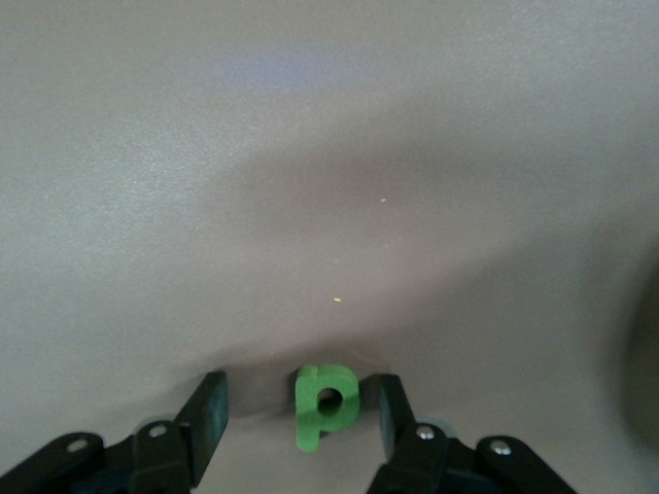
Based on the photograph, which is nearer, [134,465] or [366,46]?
[134,465]

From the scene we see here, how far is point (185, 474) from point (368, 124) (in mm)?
114

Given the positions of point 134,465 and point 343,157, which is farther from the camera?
point 343,157

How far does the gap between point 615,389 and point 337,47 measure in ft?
0.546

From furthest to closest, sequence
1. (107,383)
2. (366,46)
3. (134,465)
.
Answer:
(107,383), (366,46), (134,465)

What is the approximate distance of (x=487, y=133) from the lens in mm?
137

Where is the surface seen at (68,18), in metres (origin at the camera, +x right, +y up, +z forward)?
(-0.086, 0.075, 0.128)

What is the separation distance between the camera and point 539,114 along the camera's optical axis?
0.446 feet

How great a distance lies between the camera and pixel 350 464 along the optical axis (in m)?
0.161

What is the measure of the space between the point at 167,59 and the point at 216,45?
17mm

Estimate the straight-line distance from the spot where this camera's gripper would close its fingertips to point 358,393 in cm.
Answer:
2.6

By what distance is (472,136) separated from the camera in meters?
0.137

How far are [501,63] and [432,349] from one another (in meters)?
0.104

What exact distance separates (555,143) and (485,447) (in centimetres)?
10.2

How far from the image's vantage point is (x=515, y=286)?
0.147 m

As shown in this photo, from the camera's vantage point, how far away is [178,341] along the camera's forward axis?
0.150 metres

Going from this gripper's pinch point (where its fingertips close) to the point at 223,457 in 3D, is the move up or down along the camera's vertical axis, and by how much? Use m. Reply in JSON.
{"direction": "down", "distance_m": 0.025}

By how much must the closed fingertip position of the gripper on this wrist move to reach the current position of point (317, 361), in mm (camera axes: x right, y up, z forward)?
(5, 17, -12)

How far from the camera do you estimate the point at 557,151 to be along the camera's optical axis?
0.138m

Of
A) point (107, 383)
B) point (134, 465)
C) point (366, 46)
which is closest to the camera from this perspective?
point (134, 465)

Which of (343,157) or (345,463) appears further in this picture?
(345,463)

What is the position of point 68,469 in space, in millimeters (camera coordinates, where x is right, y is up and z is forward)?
(-65, -55, 97)

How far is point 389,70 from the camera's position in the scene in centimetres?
13.3

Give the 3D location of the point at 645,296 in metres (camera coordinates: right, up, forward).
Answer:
(0.118, -0.018, 0.149)

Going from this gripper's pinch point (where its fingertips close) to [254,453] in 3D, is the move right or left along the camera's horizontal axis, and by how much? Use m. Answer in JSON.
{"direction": "left", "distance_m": 0.020}

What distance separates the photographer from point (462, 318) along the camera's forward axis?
149 millimetres

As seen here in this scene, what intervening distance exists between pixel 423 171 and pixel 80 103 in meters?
0.119
